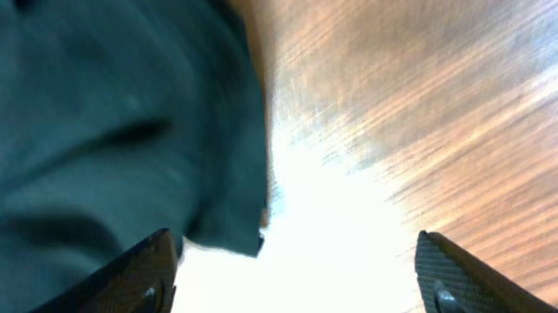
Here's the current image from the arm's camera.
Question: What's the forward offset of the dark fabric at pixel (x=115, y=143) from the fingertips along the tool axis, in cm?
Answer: 8.6 centimetres

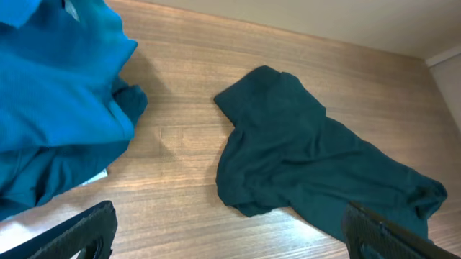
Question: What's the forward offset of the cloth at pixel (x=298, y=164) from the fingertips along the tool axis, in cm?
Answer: 32.4 centimetres

